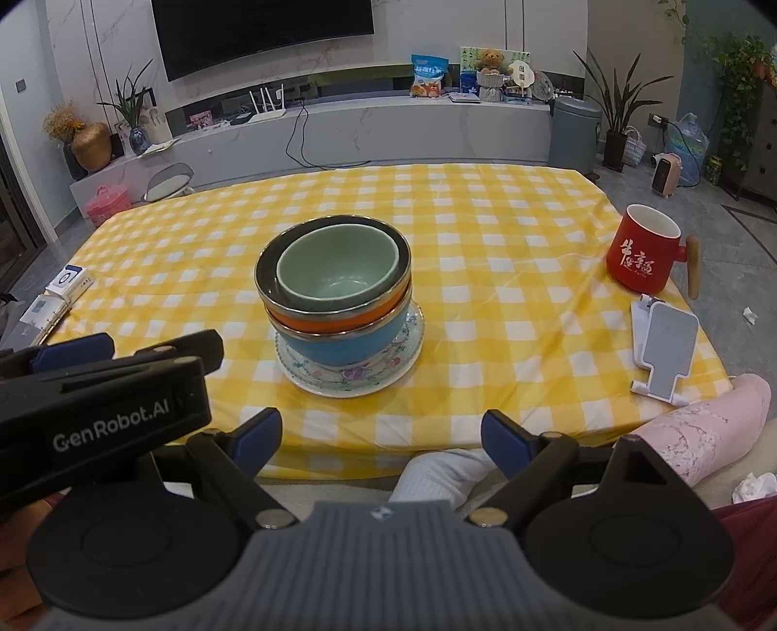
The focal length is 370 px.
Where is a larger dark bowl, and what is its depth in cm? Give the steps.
Position in the image: (265, 274)
Edge pixels: (255, 281), (410, 255)
Size in the image = √((410 − 255)² + (281 − 255)²) = 157 px
Real size ≈ 12.3 cm
Depth = focal length × real size / size in the image = 370 × 12.3 / 157 = 29.0 cm
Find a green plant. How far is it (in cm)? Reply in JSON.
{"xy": [619, 106], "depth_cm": 138.6}
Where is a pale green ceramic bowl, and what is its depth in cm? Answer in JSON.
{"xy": [341, 266], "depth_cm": 31.5}
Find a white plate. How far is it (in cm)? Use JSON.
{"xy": [360, 380], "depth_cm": 32.0}
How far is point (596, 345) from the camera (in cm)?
33.4
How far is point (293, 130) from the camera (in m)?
1.60
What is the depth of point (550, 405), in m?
0.30
